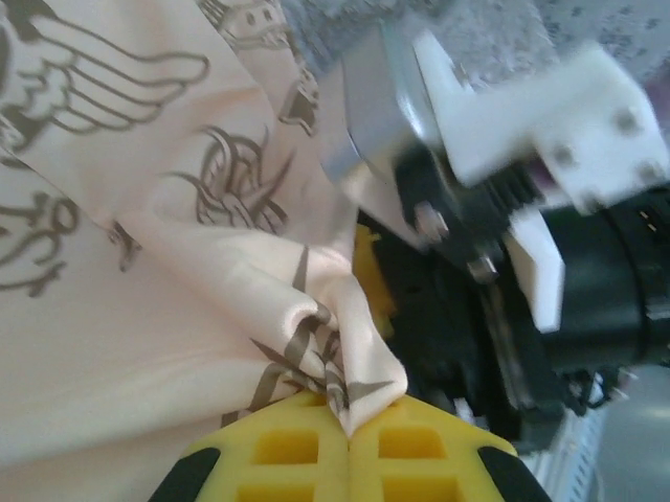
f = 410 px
Give me the depth of point (646, 413).
[A] 4.4 inches [B] 9.3 inches [C] 19.4 inches [D] 40.8 inches
Answer:
C
Compare the depth of point (261, 462) and point (97, 74); which is closer to the camera?
[A] point (97, 74) [B] point (261, 462)
Answer:
B
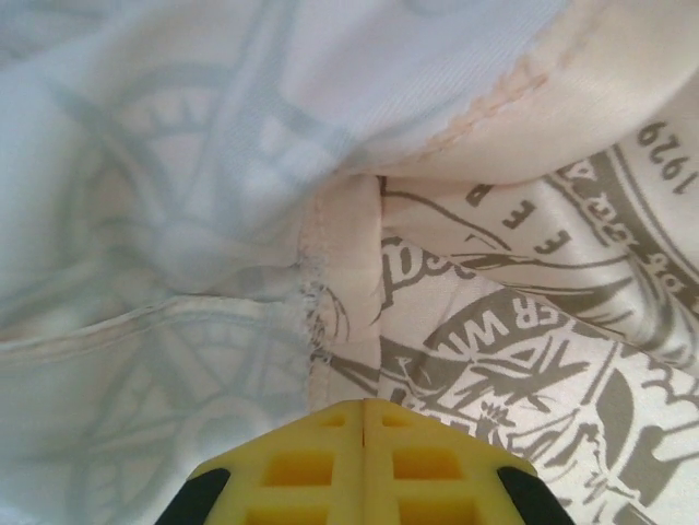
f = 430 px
Give me the depth of point (542, 321).
[A] 4.1 inches [B] 8.0 inches [C] 2.1 inches [D] 1.1 inches
Answer:
A
Compare the depth of point (257, 275) and point (258, 34); which is closer to the camera?
[A] point (257, 275) [B] point (258, 34)
Answer:
B
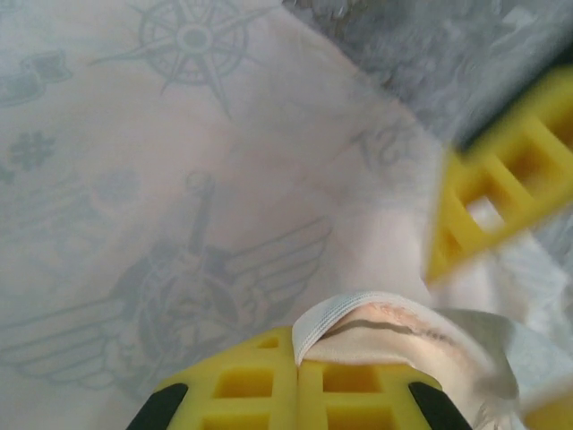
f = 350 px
Give me the depth of point (417, 133).
[A] 9.6 inches [B] 39.7 inches [C] 24.7 inches [D] 15.4 inches
Answer:
A
Compare the depth of point (139, 365) and point (196, 384); which is closer to the camera?
[A] point (139, 365) [B] point (196, 384)
Answer:
B
